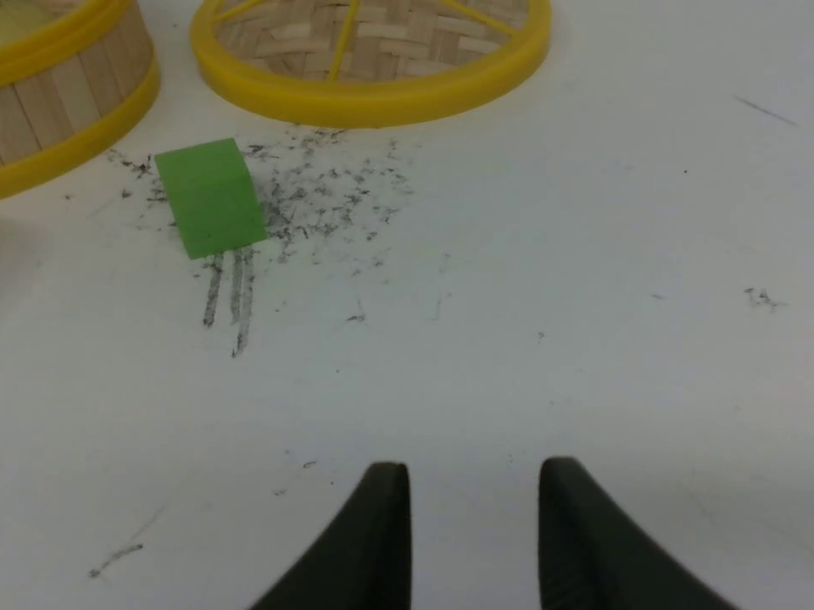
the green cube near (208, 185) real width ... 0.034 m.
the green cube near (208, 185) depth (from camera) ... 0.317 m.
